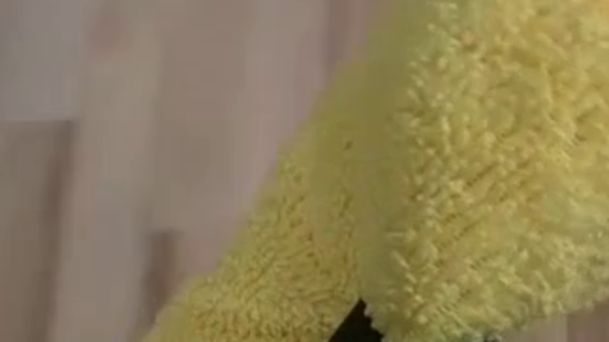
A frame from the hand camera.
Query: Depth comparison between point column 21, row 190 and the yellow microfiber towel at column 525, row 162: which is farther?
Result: My answer is point column 21, row 190.
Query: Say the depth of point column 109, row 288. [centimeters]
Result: Around 27.5 centimeters.
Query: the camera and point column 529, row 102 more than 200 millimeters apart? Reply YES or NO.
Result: NO
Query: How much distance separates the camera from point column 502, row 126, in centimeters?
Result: Roughly 8.9 centimeters.
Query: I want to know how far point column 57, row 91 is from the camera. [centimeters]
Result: 31.4 centimeters, roughly.
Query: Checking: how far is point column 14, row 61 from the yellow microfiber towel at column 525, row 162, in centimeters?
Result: Straight line: 30.4 centimeters.
